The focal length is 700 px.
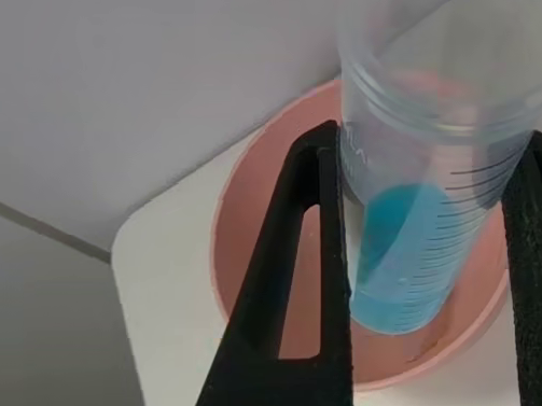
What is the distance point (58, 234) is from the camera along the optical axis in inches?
18.70

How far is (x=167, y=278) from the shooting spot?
451 mm

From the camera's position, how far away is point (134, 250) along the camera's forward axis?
0.471m

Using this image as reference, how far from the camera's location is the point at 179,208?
18.28 inches

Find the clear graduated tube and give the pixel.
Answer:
[411,249]

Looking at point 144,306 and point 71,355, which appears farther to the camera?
point 71,355

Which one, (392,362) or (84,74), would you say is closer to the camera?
(392,362)

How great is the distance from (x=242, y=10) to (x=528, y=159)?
0.286 meters

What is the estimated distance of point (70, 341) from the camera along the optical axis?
1.951 feet

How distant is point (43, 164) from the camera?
41.8 cm

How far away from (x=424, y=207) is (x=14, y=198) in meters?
0.362

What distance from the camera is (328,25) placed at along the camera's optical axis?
402 millimetres

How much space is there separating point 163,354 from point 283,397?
0.368 m

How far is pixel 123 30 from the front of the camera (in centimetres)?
35.9

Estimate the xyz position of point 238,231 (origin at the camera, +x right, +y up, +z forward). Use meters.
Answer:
(-0.014, -0.013, 0.350)

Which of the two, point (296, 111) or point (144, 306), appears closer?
point (296, 111)

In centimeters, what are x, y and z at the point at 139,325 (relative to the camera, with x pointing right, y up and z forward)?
(-7.9, -7.5, 44.8)

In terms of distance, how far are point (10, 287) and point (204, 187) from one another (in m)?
0.157
